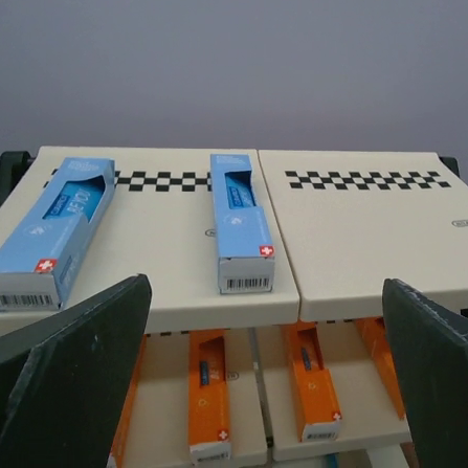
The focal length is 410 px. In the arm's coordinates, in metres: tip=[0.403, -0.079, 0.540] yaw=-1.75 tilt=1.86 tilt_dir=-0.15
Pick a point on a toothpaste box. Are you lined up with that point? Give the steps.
Toothpaste box: at (30, 274)
Spot straight below the gripper: (250, 436)
Gap right in the picture ≈ -0.130 m
Gap up in the picture ≈ 0.067 m
Picture right, in the arm's axes = (cos(yaw), sin(yaw)) = (cos(-1.75), sin(-1.75)) = (-0.178, -0.984)
Picture up, in the arm's axes = (-sin(yaw), cos(yaw)) = (0.984, -0.178)
Move = gap right · picture right + gap up · picture up = -0.130 · (-0.178, -0.984) + 0.067 · (0.984, -0.178) = (0.089, 0.116) m
Target = tip + move = (0.403, -0.079) + (0.089, 0.116) = (0.492, 0.037) m
Distance to move = √(0.089² + 0.116²) = 0.146 m
Lined up (within 0.02 m)? 0.146 ≥ 0.02, so no
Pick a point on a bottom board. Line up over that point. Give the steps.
Bottom board: at (370, 426)
Spot straight below the gripper: (250, 436)
Gap right in the picture ≈ 0.126 m
Gap up in the picture ≈ 0.131 m
Picture right, in the arm's axes = (cos(yaw), sin(yaw)) = (cos(-1.75), sin(-1.75)) = (-0.178, -0.984)
Picture up, in the arm's axes = (-sin(yaw), cos(yaw)) = (0.984, -0.178)
Move = gap right · picture right + gap up · picture up = 0.126 · (-0.178, -0.984) + 0.131 · (0.984, -0.178) = (0.106, -0.147) m
Target = tip + move = (0.403, -0.079) + (0.106, -0.147) = (0.509, -0.226) m
Distance to move = √(0.106² + (-0.147)²) = 0.181 m
Already lined up (within 0.02 m)? 0.181 ≥ 0.02, so no
